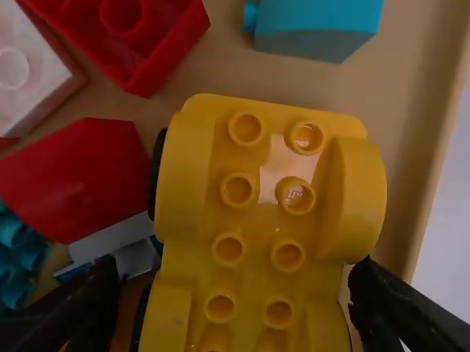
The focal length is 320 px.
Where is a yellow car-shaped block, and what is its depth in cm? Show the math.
Location: (264, 213)
Edges: (155, 220), (373, 245)
Size in pixels = √((373 - 155)² + (245 - 220)²) = 219 px
True size ≈ 4.9 cm
Depth = focal length · true size / size in pixels = 320 · 4.9 / 219 = 7.2 cm
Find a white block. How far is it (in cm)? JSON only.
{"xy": [24, 66], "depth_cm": 9.6}
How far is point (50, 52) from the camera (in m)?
0.10
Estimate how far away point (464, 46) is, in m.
0.10
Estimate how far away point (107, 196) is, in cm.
8.8
